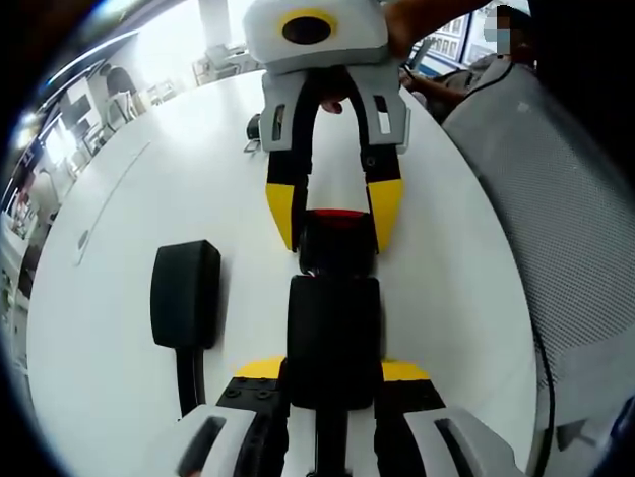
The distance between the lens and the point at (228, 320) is 5.1 in.
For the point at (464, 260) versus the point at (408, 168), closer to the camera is the point at (464, 260).
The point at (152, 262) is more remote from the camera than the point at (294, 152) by 1.0 in.
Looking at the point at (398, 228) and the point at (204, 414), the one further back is the point at (398, 228).
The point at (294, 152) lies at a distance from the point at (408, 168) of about 5.2 in.
